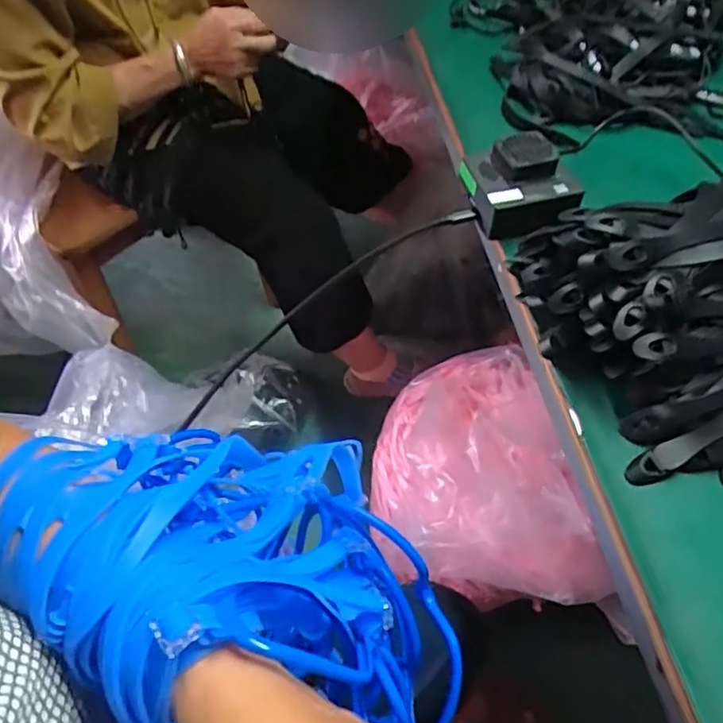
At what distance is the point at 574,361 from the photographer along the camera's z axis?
15.77 inches

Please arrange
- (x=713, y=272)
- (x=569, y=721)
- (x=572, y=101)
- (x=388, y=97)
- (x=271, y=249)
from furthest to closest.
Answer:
(x=388, y=97) > (x=271, y=249) > (x=569, y=721) > (x=572, y=101) > (x=713, y=272)

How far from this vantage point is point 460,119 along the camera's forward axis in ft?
2.610

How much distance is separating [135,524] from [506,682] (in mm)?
768

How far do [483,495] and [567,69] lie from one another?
1.656ft

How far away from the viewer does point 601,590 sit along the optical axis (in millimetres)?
765

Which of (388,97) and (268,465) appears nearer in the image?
(268,465)

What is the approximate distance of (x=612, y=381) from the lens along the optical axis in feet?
1.293

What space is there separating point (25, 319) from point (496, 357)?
778 mm

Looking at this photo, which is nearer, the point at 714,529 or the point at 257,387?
the point at 714,529

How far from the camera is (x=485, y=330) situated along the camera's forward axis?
124.3cm

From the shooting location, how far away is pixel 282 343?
4.599 feet

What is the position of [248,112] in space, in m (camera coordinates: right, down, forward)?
(-0.189, -0.417, 1.046)

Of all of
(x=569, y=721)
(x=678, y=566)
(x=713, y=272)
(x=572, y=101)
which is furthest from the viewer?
(x=569, y=721)

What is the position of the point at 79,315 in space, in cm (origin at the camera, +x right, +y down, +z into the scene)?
(-44.5, -7.2, 98.7)

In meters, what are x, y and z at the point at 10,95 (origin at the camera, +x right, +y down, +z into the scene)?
(-0.472, -0.357, 0.841)

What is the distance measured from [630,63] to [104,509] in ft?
2.012

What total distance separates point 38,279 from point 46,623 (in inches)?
31.96

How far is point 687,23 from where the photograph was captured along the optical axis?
25.57 inches

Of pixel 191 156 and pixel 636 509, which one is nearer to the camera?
pixel 636 509

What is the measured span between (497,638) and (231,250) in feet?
3.731

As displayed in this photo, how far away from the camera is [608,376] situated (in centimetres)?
39.6

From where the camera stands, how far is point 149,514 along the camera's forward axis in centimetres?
29.9
